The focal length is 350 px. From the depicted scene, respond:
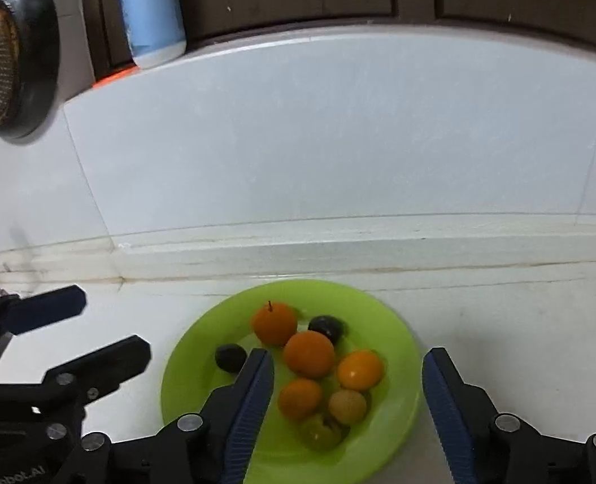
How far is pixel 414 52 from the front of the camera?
0.249 m

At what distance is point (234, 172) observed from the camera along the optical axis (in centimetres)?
34.0

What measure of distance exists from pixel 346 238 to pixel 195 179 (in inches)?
6.64

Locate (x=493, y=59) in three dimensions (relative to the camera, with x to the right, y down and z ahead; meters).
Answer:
(0.162, -0.163, 0.238)

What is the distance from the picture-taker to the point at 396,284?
1.144 ft

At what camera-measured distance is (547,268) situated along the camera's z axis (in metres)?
0.326

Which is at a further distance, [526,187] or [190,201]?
[190,201]

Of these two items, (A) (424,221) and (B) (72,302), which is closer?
(B) (72,302)

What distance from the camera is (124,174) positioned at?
1.164 feet

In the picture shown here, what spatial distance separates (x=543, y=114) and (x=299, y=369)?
1.049 ft

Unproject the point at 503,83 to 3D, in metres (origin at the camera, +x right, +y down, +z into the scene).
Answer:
(0.176, -0.146, 0.248)

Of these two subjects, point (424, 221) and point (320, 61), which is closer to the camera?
point (320, 61)

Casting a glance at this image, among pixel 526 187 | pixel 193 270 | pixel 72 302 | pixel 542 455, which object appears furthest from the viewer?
pixel 193 270

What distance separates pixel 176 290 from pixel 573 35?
1.806ft

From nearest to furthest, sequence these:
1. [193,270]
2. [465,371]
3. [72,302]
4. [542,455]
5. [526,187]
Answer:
1. [542,455]
2. [72,302]
3. [465,371]
4. [526,187]
5. [193,270]

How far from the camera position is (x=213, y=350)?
0.989 ft

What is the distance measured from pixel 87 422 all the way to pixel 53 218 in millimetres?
289

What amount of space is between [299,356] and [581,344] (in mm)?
265

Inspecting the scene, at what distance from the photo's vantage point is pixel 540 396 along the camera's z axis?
0.212m

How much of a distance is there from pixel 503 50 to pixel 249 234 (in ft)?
1.030

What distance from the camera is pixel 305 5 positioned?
29.2 cm

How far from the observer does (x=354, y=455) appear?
20.0 cm

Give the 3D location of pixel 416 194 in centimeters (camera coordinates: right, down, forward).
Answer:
(11.5, -4.8, 32.8)
